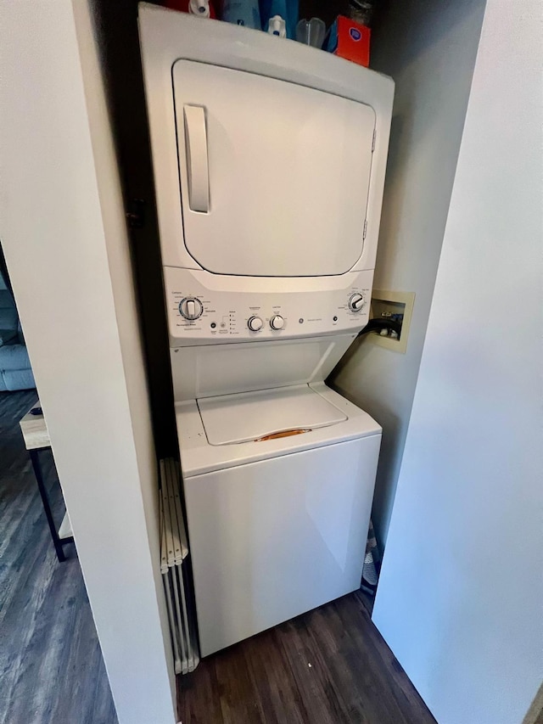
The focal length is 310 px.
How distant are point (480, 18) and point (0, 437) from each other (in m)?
3.80

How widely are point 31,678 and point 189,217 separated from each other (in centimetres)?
177

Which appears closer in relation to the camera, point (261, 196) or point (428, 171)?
point (261, 196)

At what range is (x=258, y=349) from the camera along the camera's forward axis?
44.8 inches

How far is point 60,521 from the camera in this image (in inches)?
71.1

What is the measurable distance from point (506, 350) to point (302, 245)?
636 mm

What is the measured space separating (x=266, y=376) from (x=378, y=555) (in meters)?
1.02

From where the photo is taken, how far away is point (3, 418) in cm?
303

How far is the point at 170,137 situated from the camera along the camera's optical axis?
0.79 meters

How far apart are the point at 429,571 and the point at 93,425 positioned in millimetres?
1110

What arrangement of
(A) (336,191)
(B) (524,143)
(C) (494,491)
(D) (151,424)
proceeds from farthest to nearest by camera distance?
(D) (151,424) > (A) (336,191) > (C) (494,491) > (B) (524,143)

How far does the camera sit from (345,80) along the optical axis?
2.96ft

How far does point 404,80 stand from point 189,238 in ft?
3.35

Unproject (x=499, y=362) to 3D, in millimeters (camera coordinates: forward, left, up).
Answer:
(738, -544, -2)

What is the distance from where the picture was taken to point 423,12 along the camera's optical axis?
1029mm

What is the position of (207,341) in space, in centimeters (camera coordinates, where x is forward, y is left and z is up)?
(100, 21, 7)

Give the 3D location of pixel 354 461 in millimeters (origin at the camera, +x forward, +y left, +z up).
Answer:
(1133, -303, -364)

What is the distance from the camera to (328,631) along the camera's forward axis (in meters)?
1.33

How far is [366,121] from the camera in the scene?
968 mm

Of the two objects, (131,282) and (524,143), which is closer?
(524,143)

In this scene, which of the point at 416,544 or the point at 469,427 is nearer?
the point at 469,427

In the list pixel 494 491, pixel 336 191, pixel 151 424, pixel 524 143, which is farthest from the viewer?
pixel 151 424

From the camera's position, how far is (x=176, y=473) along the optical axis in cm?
131
